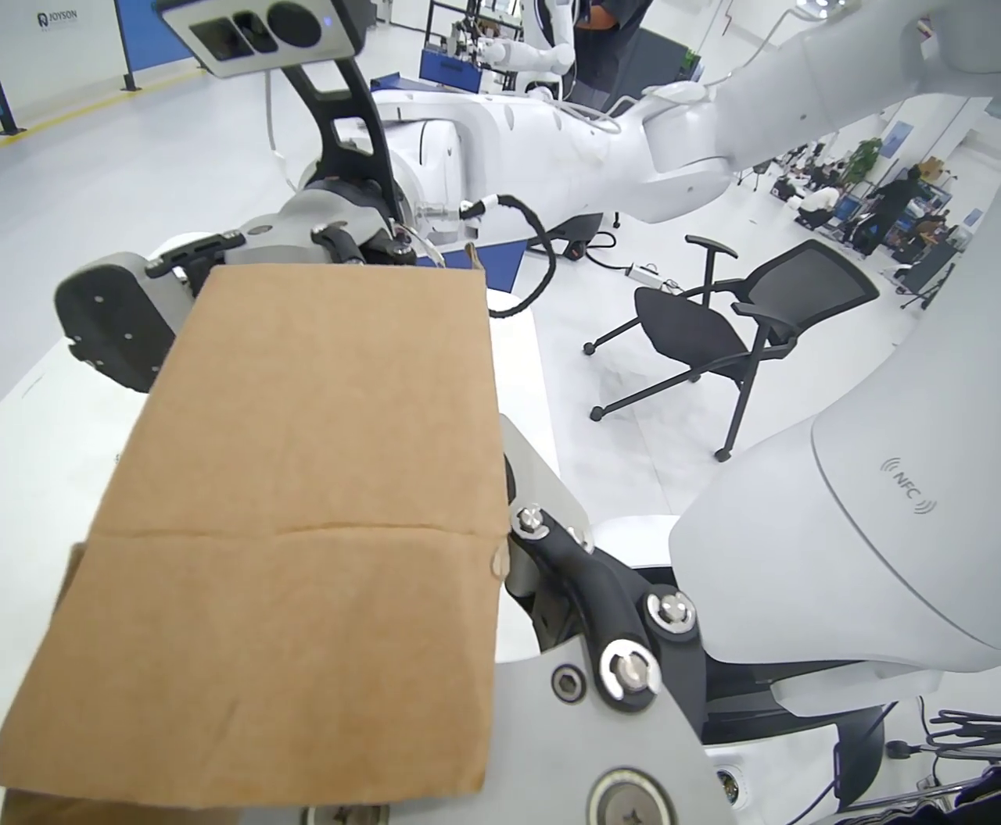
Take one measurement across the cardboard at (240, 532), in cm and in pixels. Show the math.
Physical size: about 7.1 cm
Endpoints: (95, 520), (495, 554)
Apparent size = sqrt((495 - 95)^2 + (554 - 520)^2) = 401 px
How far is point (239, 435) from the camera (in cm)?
7.3
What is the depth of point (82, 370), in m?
0.376
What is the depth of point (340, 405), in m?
0.080
